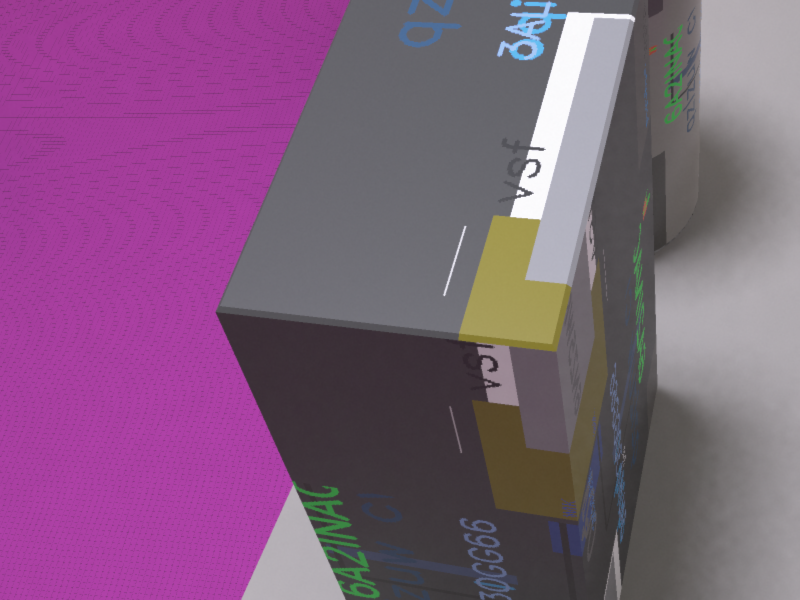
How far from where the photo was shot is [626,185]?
265 mm

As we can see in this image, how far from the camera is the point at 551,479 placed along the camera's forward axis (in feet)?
0.782

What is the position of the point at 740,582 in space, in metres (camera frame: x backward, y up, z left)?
(-0.334, -0.073, -0.088)

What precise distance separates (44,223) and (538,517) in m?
2.052

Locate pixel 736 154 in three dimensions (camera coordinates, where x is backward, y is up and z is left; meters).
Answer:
(-0.426, 0.048, -0.111)

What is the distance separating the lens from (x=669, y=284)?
15.65 inches

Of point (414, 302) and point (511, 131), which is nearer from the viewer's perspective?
point (414, 302)

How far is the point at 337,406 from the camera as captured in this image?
23.8 cm

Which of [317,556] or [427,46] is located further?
[317,556]

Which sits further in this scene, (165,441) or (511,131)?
(165,441)

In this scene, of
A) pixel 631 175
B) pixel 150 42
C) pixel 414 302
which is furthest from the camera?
pixel 150 42

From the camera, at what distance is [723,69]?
17.78 inches

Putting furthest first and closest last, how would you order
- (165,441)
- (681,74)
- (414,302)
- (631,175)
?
(165,441)
(681,74)
(631,175)
(414,302)

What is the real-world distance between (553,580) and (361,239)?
9.1 centimetres

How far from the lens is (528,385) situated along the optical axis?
21.6 cm

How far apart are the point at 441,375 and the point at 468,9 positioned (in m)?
0.082

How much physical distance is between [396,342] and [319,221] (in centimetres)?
2.9

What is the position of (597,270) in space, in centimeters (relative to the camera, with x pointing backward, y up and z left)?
(-23.9, 0.5, -3.6)

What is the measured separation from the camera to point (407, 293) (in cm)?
21.7

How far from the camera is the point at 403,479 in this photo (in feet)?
0.832

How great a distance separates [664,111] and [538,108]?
128 millimetres

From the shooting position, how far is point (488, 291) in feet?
0.705

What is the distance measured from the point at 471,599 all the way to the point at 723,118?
8.50 inches
